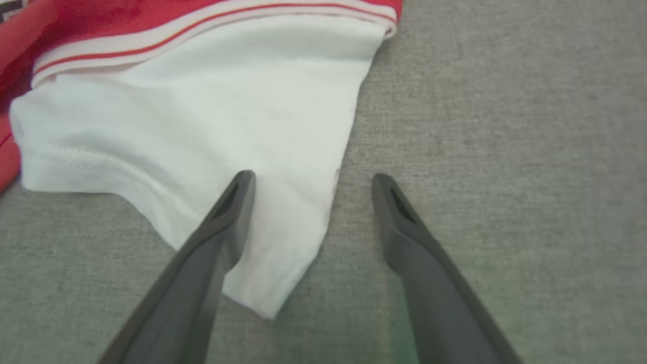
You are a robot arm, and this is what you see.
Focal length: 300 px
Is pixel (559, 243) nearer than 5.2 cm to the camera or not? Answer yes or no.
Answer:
no
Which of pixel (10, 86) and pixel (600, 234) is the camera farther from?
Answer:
Between pixel (10, 86) and pixel (600, 234), the more distant from the lens is pixel (10, 86).
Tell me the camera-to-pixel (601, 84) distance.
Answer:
Pixel (601, 84) has a depth from the camera of 10.5 cm.
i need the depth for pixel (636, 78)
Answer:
The depth of pixel (636, 78) is 10.5 cm.
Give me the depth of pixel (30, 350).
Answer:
The depth of pixel (30, 350) is 10.0 cm.
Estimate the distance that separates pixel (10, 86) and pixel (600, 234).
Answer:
A string stretched from pixel (10, 86) to pixel (600, 234) would measure 23.1 cm.
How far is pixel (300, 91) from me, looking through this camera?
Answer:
In this image, the depth of pixel (300, 91) is roughly 11.2 cm.
